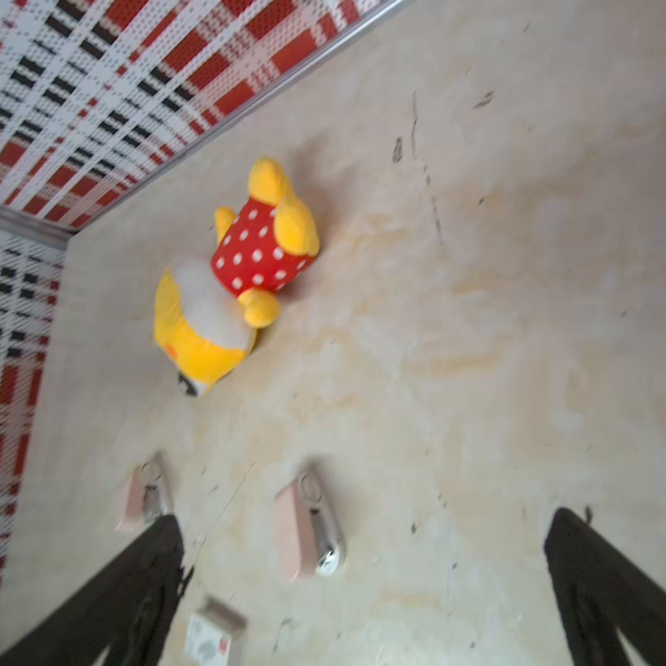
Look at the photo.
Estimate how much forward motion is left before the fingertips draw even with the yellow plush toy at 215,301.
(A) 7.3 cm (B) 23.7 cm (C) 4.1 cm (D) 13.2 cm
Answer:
(B) 23.7 cm
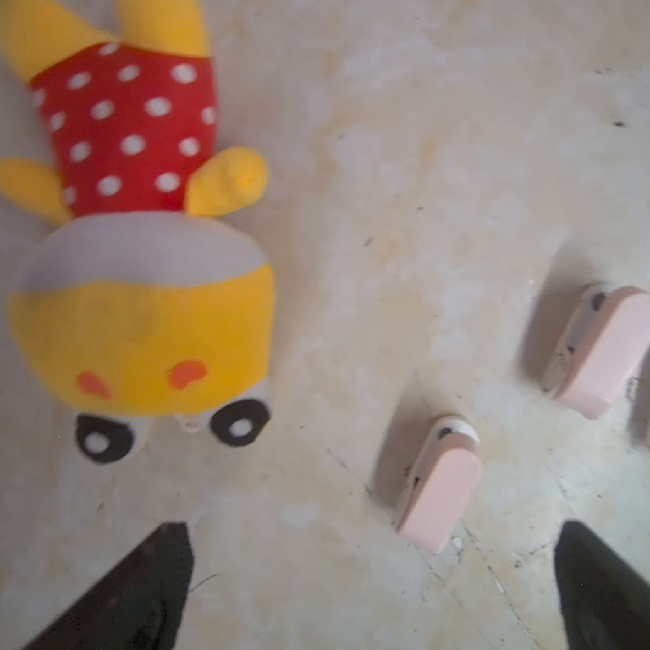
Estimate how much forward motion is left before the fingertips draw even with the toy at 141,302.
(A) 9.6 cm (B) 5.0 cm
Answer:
(A) 9.6 cm
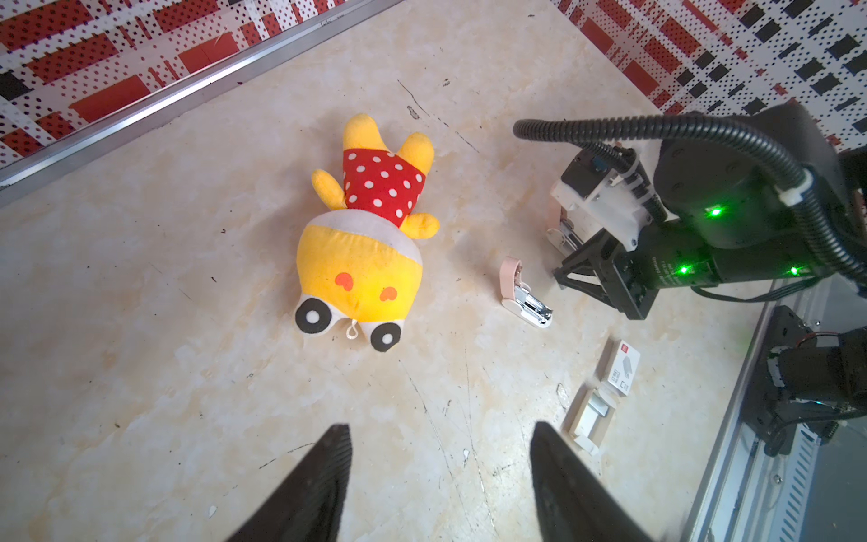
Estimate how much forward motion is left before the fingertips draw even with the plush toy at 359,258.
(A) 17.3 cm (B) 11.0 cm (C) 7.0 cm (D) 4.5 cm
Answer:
(A) 17.3 cm
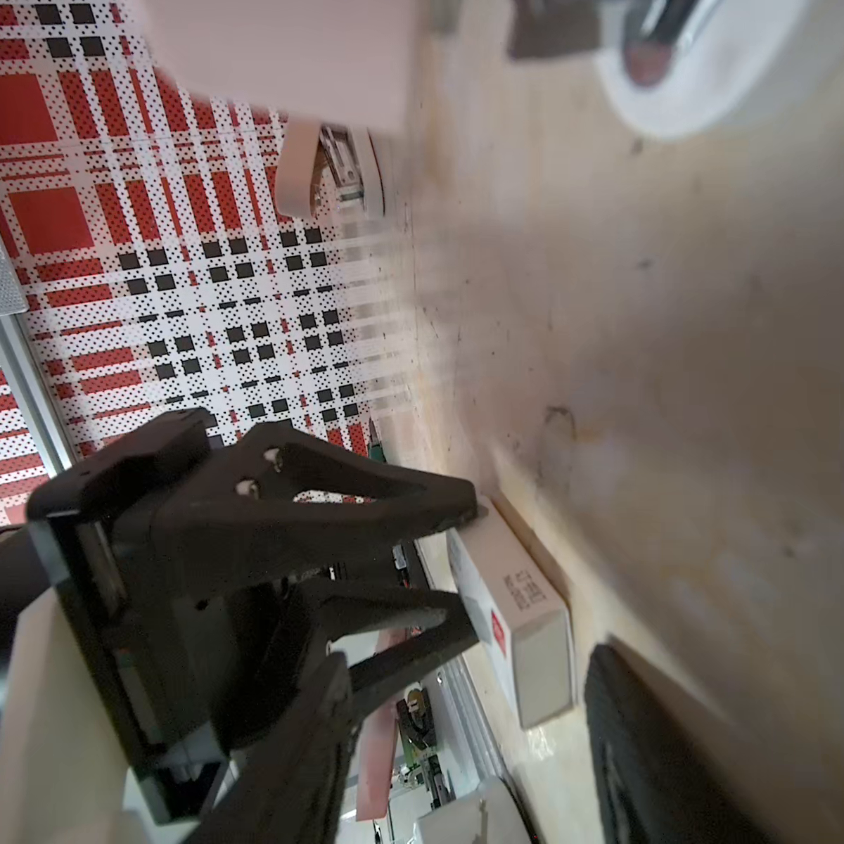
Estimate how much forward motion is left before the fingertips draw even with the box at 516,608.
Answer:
1.5 cm
